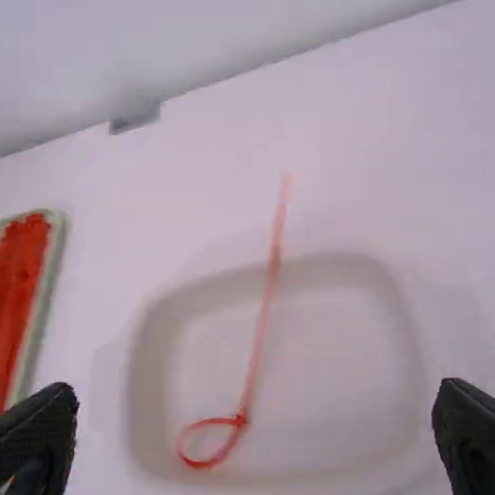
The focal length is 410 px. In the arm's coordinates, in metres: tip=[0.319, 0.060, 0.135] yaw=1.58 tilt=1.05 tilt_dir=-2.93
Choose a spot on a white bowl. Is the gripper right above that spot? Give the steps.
White bowl: at (379, 313)
Going straight down, the gripper lands at: (358, 463)
Error right in the image ≈ 0.024 m
Error up in the image ≈ 0.085 m
Image right, in the arm's axes = (cos(yaw), sin(yaw)) = (cos(1.58), sin(1.58)) = (-0.009, 1.000)
Image up, in the arm's axes = (-sin(yaw), cos(yaw)) = (-1.000, -0.009)
Move = error right × image right + error up × image up = 0.024 × (-0.009, 1.000) + 0.085 × (-1.000, -0.009) = (-0.085, 0.023) m
Goal = tip + move = (0.319, 0.060) + (-0.085, 0.023) = (0.234, 0.083) m
Length of the move = √((-0.085)² + 0.023²) = 0.088 m
Lined up (within 0.02 m)? 0.088 ≥ 0.02, so no
